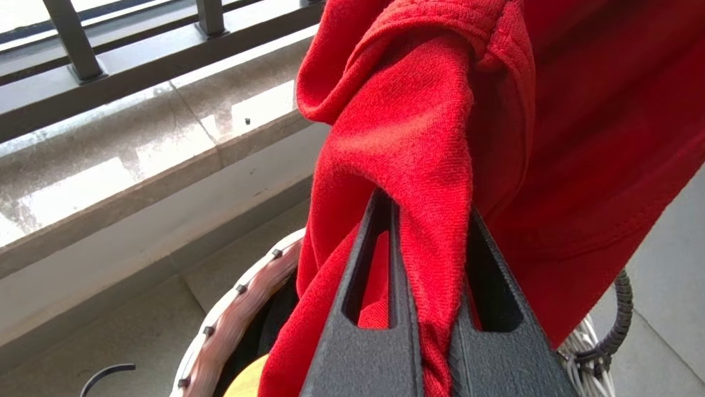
Question: I want to know how far the point at <117, 48> is from the stone ledge seen at <101, 178>. Report lengths in millimeters.
Answer: 133

Question: How far does the camera sit from the point at <30, 300>? Report lengths in millimeters.
Answer: 526

Question: Quick one: how much further out is the point at <132, 244> than the point at <82, 44>? Report lengths in millimeters.
Answer: 162

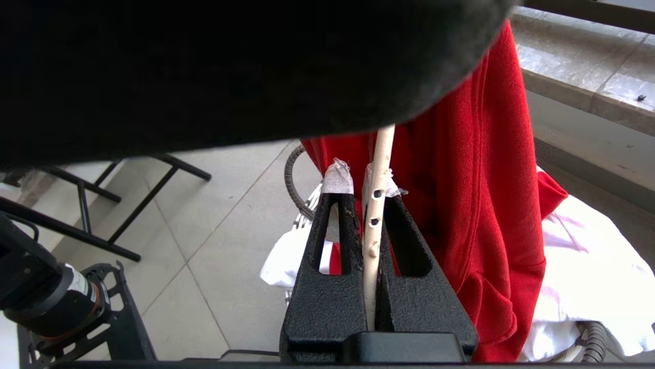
Question: I want to know how far the point at <209, 331> is from the point at <178, 337>. Report lengths in millimeters.
Answer: 125

Question: How far does the camera sit from the point at <233, 302>? Report lengths in millimeters.
Answer: 957

Question: Quick one: how much further out is the point at <178, 337> than the point at <114, 272>? Report lengths in millimeters.
Answer: 443

